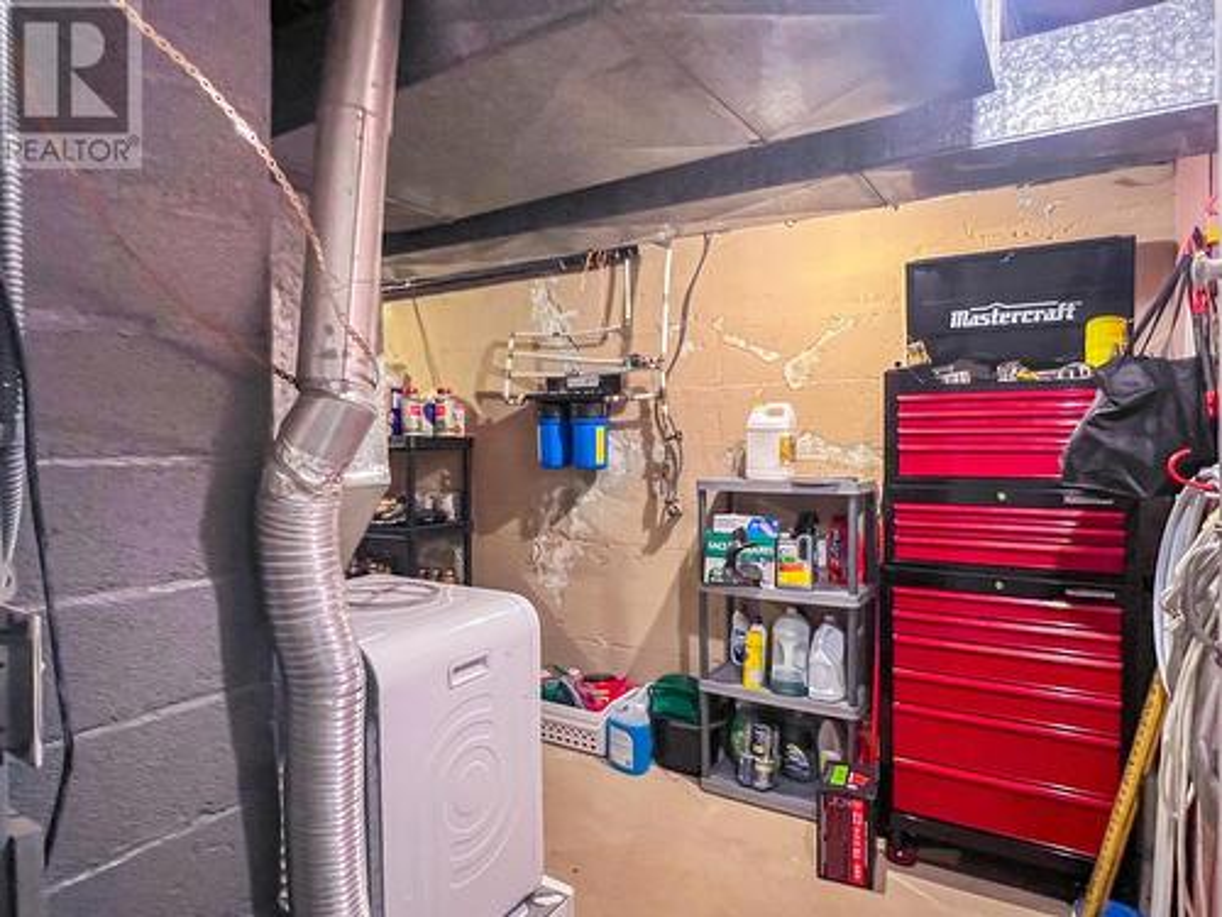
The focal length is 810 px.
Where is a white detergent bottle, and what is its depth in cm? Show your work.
Pixel: (827, 663)
Edges: (827, 617), (827, 700)
Apparent size = 700 - 617 = 83 px
Real size: about 23.4 cm
Depth = focal length * real size / apparent size = 810 * 23.4 / 83 = 228.4 cm
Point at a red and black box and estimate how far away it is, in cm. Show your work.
Pixel: (846, 825)
Edges: (844, 764), (849, 883)
Apparent size = sqrt((849 - 844)^2 + (883 - 764)^2) = 119 px
Real size: about 29.9 cm
Depth = focal length * real size / apparent size = 810 * 29.9 / 119 = 203.5 cm
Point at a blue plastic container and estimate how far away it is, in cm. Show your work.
Pixel: (629, 734)
Edges: (629, 773), (631, 698)
Apparent size = sqrt((631 - 629)^2 + (773 - 698)^2) = 75 px
Real size: about 23.7 cm
Depth = focal length * real size / apparent size = 810 * 23.7 / 75 = 256.0 cm
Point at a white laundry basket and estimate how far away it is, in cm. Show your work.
Pixel: (578, 727)
Edges: (543, 729), (639, 690)
Apparent size = sqrt((639 - 543)^2 + (729 - 690)^2) = 104 px
Real size: about 33.8 cm
Depth = focal length * real size / apparent size = 810 * 33.8 / 104 = 263.2 cm
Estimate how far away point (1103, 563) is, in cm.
187.3
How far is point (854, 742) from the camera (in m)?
2.30
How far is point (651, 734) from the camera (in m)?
2.56
